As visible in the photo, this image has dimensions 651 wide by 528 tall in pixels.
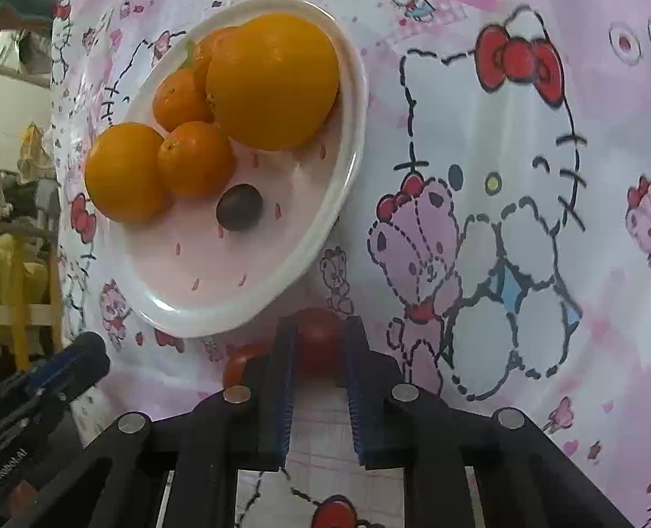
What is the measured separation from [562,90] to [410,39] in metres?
0.07

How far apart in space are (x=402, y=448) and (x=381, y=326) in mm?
68

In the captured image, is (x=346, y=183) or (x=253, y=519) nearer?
(x=346, y=183)

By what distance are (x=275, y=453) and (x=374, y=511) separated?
91 mm

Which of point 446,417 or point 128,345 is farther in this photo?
point 128,345

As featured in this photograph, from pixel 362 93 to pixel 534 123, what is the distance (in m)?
0.07

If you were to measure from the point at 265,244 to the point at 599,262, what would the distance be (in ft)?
0.48

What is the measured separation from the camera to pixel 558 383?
0.10 m

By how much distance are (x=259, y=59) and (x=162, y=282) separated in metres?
0.14

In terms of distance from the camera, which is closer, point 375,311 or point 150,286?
point 375,311

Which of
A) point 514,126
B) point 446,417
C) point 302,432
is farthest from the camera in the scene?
point 302,432

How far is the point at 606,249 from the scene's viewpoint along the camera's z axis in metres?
0.09

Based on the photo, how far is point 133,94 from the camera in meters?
0.24

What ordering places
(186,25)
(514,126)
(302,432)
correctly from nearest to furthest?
(514,126)
(302,432)
(186,25)

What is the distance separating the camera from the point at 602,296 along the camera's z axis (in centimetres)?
9.2

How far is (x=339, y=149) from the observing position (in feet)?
0.46

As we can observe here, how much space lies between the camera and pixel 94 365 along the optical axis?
0.16 meters

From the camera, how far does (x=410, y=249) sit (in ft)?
0.42

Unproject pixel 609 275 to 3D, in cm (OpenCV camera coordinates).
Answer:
(9.9, 0.6, 9.2)

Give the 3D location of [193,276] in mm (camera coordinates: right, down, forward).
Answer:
(-74, 8, 186)

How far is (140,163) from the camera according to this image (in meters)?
0.17

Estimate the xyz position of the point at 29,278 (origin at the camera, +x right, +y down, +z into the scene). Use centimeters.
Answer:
(-145.8, 10.2, 125.8)

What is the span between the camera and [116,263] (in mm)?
197
